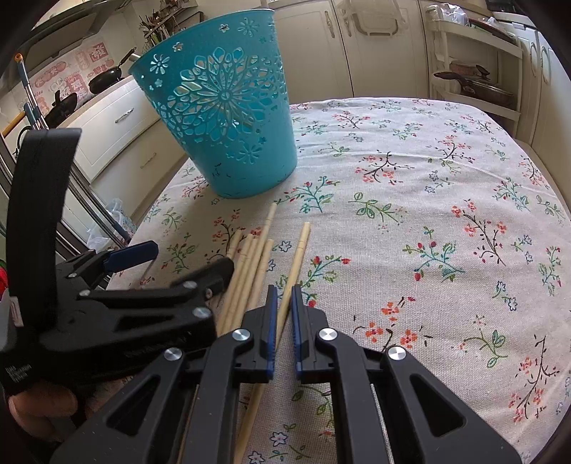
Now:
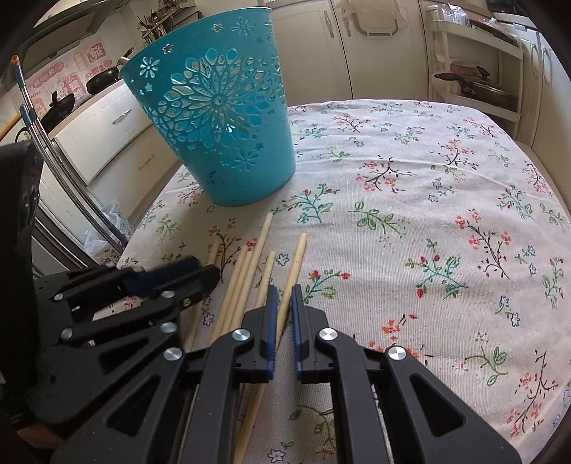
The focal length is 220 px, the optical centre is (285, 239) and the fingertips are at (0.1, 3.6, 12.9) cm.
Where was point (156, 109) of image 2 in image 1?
[165, 104]
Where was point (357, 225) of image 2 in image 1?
[356, 214]
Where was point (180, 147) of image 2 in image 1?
[187, 141]
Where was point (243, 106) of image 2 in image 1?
[248, 102]
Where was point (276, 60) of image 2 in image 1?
[279, 59]
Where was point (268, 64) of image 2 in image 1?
[271, 63]
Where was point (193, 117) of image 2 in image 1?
[201, 111]
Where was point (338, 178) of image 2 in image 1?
[338, 171]
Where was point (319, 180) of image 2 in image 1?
[320, 173]
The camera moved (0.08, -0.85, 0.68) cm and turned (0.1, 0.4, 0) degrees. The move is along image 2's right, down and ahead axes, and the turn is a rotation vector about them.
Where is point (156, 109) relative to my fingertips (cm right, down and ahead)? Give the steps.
Match in image 1: (165, 104)
Lens distortion: too large to triangulate
Estimated depth: about 11.5 cm
Right of the camera: about -9.1 cm
Down from the camera: about -9.1 cm
From the fingertips = (right, down, depth) - fingertips = (-9.1, -9.1, 11.5) - (0.1, 3.6, 12.9) = (-9.2, -12.7, -1.4) cm
Between the fingers? no
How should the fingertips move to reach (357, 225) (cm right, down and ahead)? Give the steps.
Match in image 1: (356, 214)
Lens distortion: small
Without the rotation = (356, 214) rotated by (-0.1, -0.4, 0) degrees = (354, 214)
Parallax in y = 214 - 225 = -11 px
Pixels from centre = 214 - 239 = -25 px
Depth = (focal length * move down - pixels from centre * move ahead) / parallax = (220 * (-0.85) - (-25) * 0.68) / (-11) = (-187 - (-17)) / (-11) = -170 / (-11) = 15.5 cm
Right of the camera: about 5.3 cm
Down from the camera: about -1.0 cm
From the fingertips = (right, down, depth) - fingertips = (5.3, -1.0, 15.5) - (0.1, 3.6, 12.9) = (5.2, -4.6, 2.6) cm
Between the fingers? no
